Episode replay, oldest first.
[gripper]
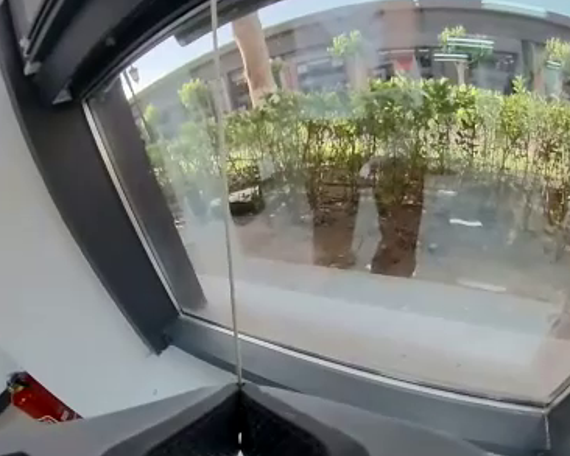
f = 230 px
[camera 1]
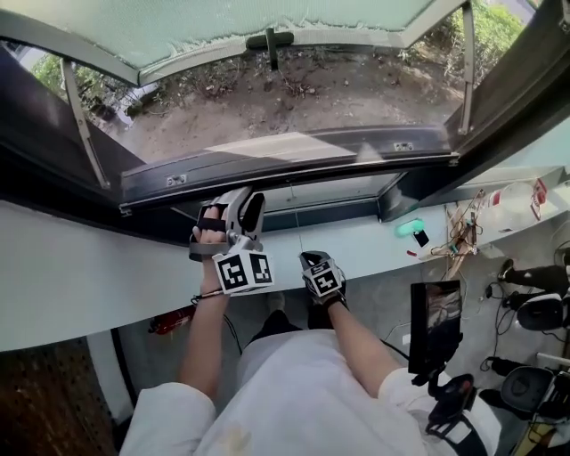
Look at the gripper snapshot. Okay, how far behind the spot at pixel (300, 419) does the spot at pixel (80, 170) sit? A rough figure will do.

The spot at pixel (80, 170) is more remote from the camera than the spot at pixel (300, 419) by 283 mm.

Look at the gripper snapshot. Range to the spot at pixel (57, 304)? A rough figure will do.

Along the camera's viewing axis, the spot at pixel (57, 304) is 328 mm out.

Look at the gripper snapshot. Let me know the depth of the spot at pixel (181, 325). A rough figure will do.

The spot at pixel (181, 325) lies at roughly 537 mm from the camera.

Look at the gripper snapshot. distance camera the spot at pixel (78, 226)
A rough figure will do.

The camera is separated from the spot at pixel (78, 226) by 356 mm.

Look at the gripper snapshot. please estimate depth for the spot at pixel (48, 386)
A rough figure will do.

From the lens, the spot at pixel (48, 386) is about 283 mm away.

